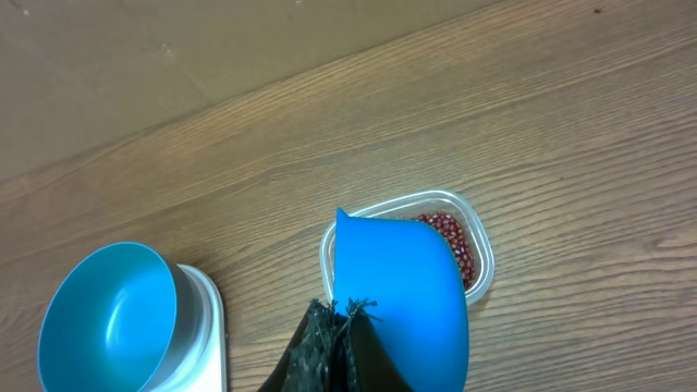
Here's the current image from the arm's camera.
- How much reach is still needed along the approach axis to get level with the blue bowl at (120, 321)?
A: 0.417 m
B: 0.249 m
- B
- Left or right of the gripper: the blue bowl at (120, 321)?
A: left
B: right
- A
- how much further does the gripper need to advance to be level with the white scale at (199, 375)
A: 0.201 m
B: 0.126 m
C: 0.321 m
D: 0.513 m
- A
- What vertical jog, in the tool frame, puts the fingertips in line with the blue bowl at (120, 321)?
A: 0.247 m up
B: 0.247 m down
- B
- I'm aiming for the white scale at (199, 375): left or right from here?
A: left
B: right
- A
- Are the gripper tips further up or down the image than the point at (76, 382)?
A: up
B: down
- A
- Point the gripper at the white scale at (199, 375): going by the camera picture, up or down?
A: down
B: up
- A
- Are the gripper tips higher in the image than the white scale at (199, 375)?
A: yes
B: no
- A
